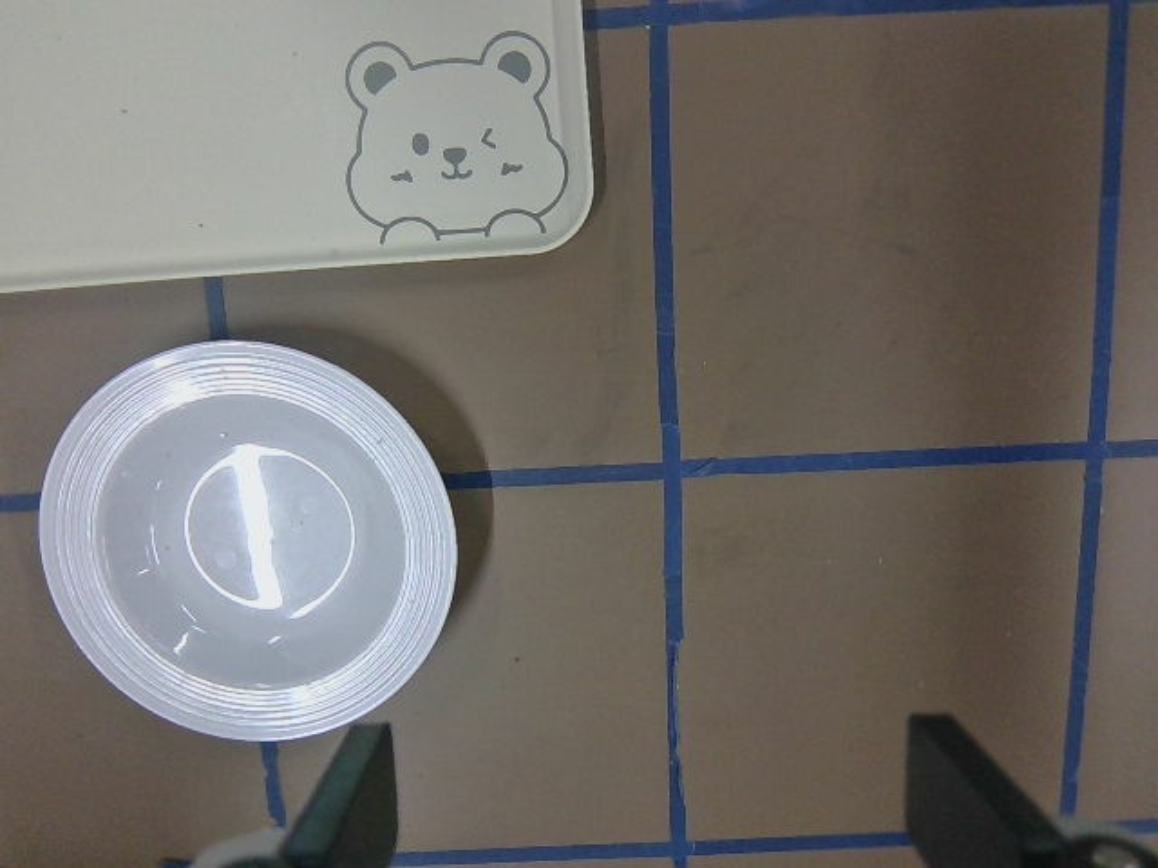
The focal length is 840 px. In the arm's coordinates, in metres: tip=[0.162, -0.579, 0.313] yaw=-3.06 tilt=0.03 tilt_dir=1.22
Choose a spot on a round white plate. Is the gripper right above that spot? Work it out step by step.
Round white plate: pixel (246, 525)
Spot straight below the gripper: (613, 468)
Error right in the picture ≈ -0.208 m
Error up in the picture ≈ -0.029 m
Picture right, in the arm's axes = (cos(yaw), sin(yaw)) = (cos(-3.06), sin(-3.06)) = (-0.997, -0.082)
Picture up, in the arm's axes = (-sin(yaw), cos(yaw)) = (0.082, -0.997)
Move = error right × picture right + error up × picture up = -0.208 × (-0.997, -0.082) + (-0.029) × (0.082, -0.997) = (0.205, 0.046) m
New position = tip + move = (0.162, -0.579) + (0.205, 0.046) = (0.367, -0.533) m
Length of the move = √(0.205² + 0.046²) = 0.210 m
Lined up (within 0.02 m)? 0.210 ≥ 0.02, so no
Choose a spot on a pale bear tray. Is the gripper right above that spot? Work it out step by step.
Pale bear tray: pixel (207, 136)
Spot straight below the gripper: (613, 468)
Error right in the picture ≈ -0.211 m
Error up in the picture ≈ 0.182 m
Picture right, in the arm's axes = (cos(yaw), sin(yaw)) = (cos(-3.06), sin(-3.06)) = (-0.997, -0.082)
Picture up, in the arm's axes = (-sin(yaw), cos(yaw)) = (0.082, -0.997)
Move = error right × picture right + error up × picture up = -0.211 × (-0.997, -0.082) + 0.182 × (0.082, -0.997) = (0.225, -0.164) m
New position = tip + move = (0.162, -0.579) + (0.225, -0.164) = (0.387, -0.743) m
Length of the move = √(0.225² + (-0.164)²) = 0.278 m
Lined up (within 0.02 m)? 0.278 ≥ 0.02, so no
